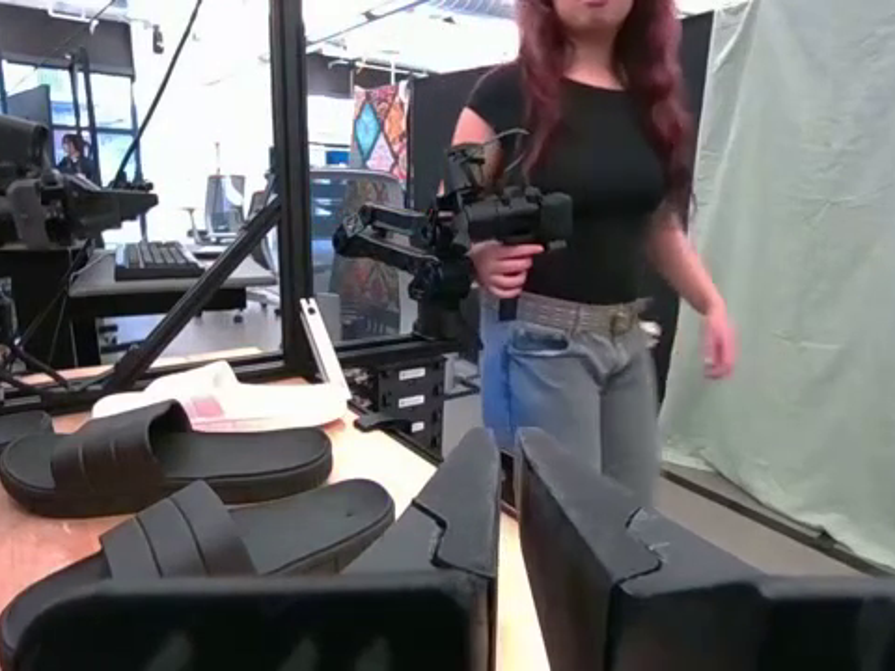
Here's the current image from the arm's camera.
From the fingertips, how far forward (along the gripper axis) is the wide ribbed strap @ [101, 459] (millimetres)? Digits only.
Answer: 296
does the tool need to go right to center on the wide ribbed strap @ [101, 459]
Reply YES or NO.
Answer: NO
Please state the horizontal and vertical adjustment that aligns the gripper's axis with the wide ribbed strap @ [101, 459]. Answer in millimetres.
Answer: 272 to the left, 181 down
